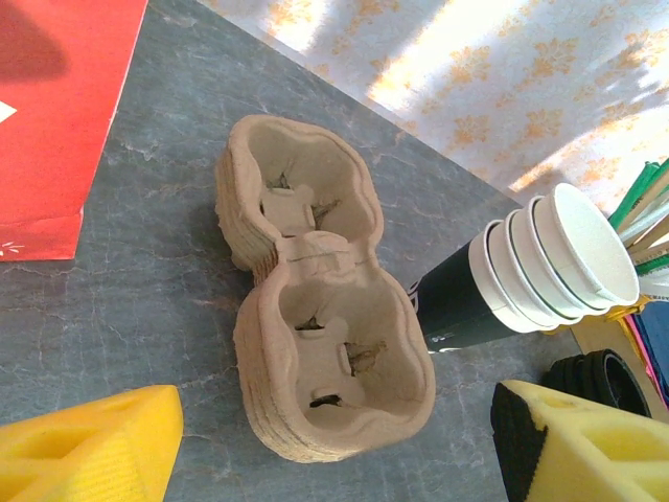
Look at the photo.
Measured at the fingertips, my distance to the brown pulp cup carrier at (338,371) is 17 cm.
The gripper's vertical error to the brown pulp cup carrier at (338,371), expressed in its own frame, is 11 cm down.
